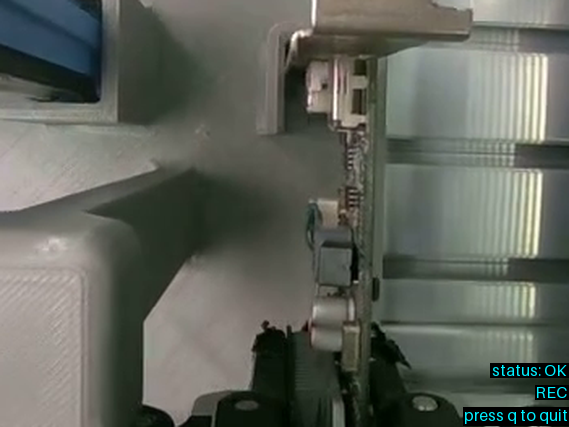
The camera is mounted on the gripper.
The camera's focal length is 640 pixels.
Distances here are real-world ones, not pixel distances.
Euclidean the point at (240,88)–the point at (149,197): 8 centimeters
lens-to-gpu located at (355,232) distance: 13 centimeters
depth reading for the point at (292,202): 21 centimeters
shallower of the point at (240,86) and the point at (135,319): the point at (135,319)
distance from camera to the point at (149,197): 14 centimeters
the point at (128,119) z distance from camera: 18 centimeters
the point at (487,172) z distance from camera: 22 centimeters
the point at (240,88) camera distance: 21 centimeters
